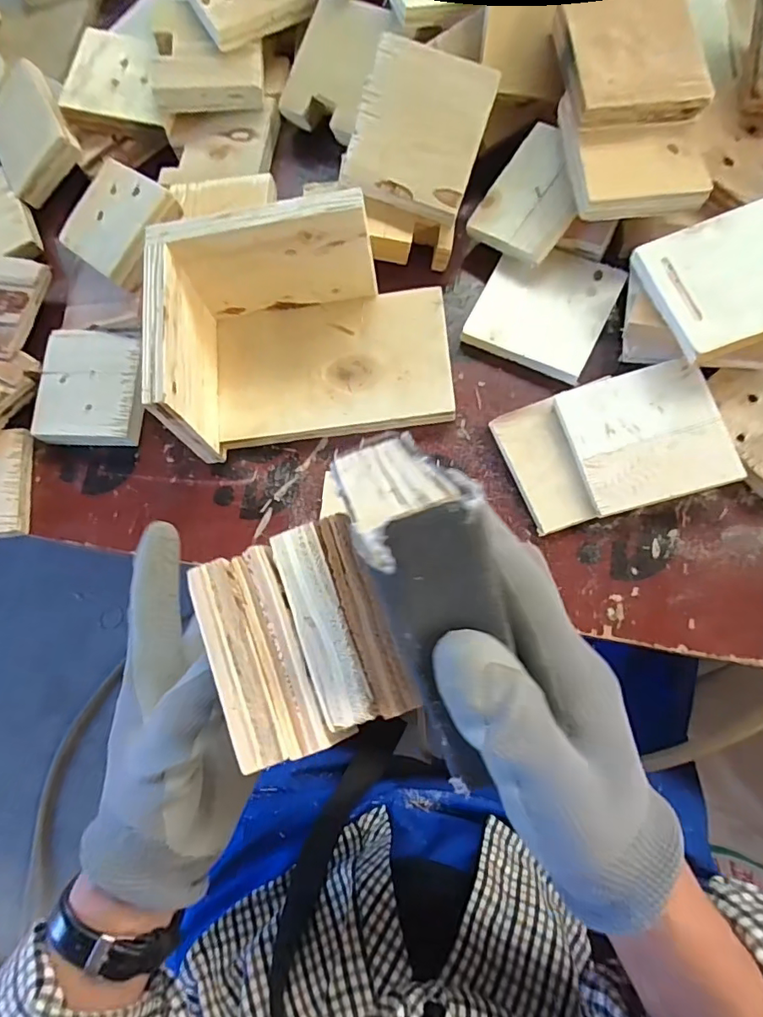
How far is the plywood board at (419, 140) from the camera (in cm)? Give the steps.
Endpoints: (444, 52), (391, 205)
Physical size ≈ 11.3 cm
Size in pixels = sqrt((444 - 391)^2 + (205 - 52)^2) = 162 px
Focal length ≈ 520 px
Depth = focal length * physical size / size in pixels = 520 * 11.3 / 162 = 36.3 cm
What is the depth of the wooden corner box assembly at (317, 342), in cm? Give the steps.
Endpoints: (141, 326), (446, 326)
Physical size ≈ 20.8 cm
Size in pixels = 446 - 141 = 305 px
Depth = focal length * physical size / size in pixels = 520 * 20.8 / 305 = 35.5 cm
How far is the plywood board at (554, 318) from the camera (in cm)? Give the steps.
Endpoints: (485, 283), (602, 331)
Physical size ≈ 9.3 cm
Size in pixels = sqrt((602 - 485)^2 + (331 - 283)^2) = 126 px
Depth = focal length * physical size / size in pixels = 520 * 9.3 / 126 = 38.4 cm
